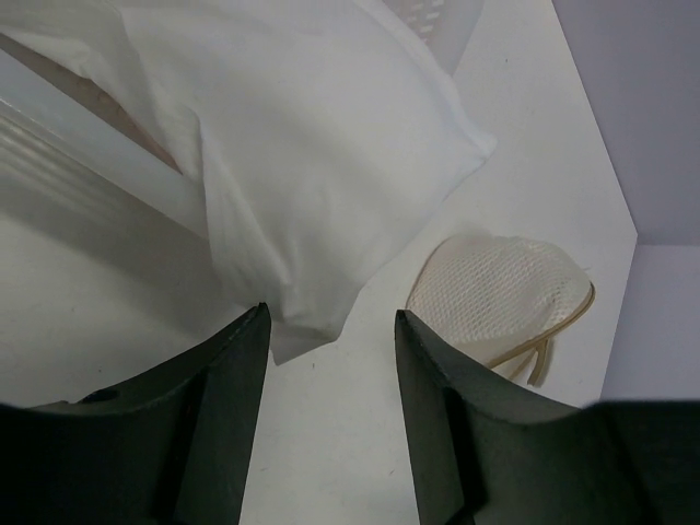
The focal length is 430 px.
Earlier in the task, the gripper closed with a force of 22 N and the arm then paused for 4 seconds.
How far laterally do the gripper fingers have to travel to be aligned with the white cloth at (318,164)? Left by 5 millimeters.
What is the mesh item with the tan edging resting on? A pale, flat surface.
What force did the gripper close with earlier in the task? The gripper closed with a force of 22 N.
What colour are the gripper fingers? The gripper fingers are black.
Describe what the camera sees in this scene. A white cloth hangs over the edge of a pale plastic container or rack on a light surface. To the right lies a crumpled piece of whitish mesh with a tan edge. Two dark gripper fingers reach in from the bottom of the view.
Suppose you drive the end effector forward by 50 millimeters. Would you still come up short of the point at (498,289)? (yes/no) Yes.
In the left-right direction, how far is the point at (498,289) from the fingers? Right by 124 millimeters.
